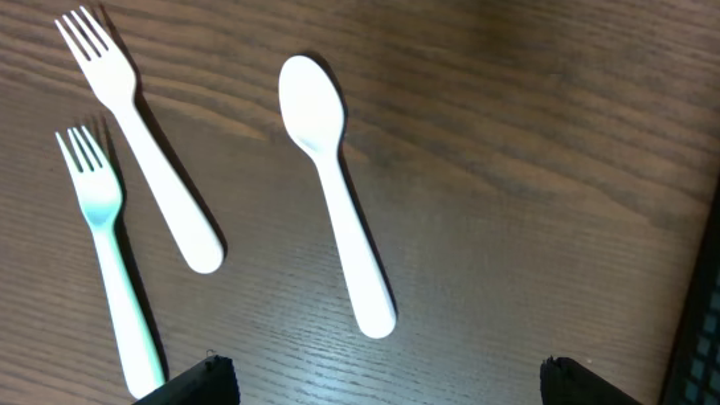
**How far is the white spoon near (311, 106) from the end effector fingertips (cm)? Return JSON.**
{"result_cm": 17.6}

**I want to know the distance between the gripper fingertips and the white fork near (99, 57). Answer in cm. Return JSON.**
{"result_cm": 25.4}

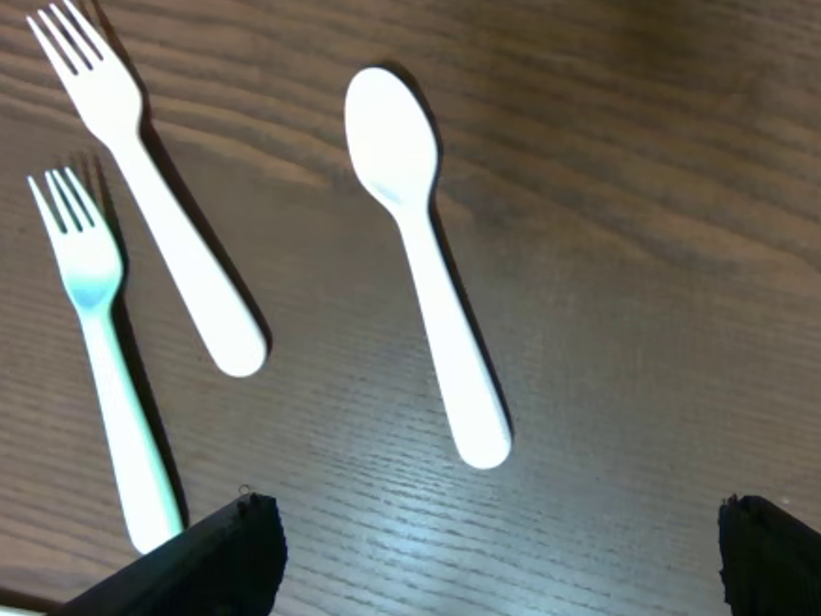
**How far is the white fork near (91, 70) from the end effector fingertips (cm)? Return JSON.**
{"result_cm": 25.4}

**I want to know the distance between the gripper fingertips and the white spoon near (391, 139). Answer in cm. Return JSON.**
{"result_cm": 17.6}

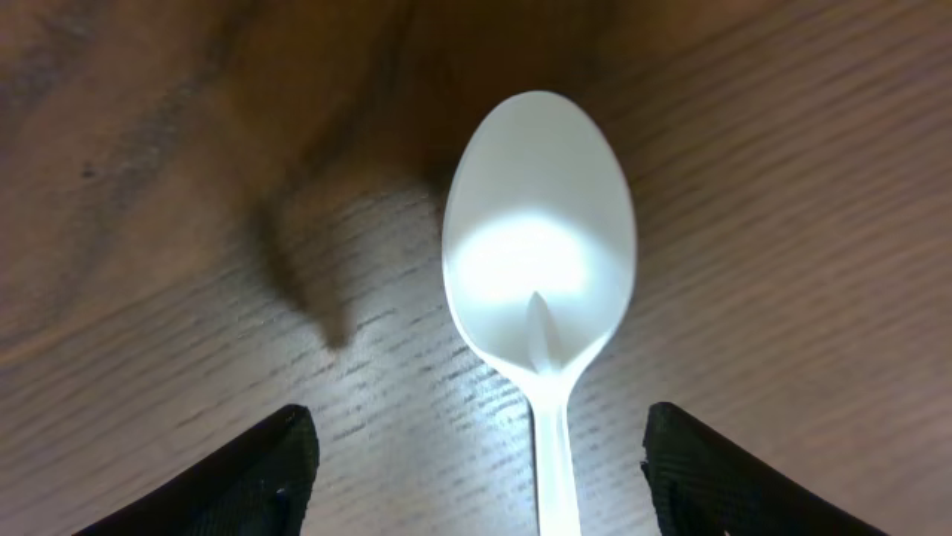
**How far is the spoon near (540, 213) from the end effector fingertips (cm)? Return JSON.**
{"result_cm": 4.7}

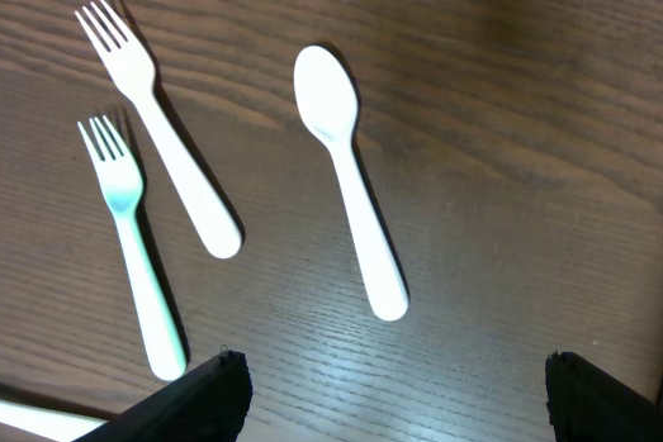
**How far is the white spoon near (323, 89) from the end effector fingertips (cm)? Return JSON.**
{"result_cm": 17.9}

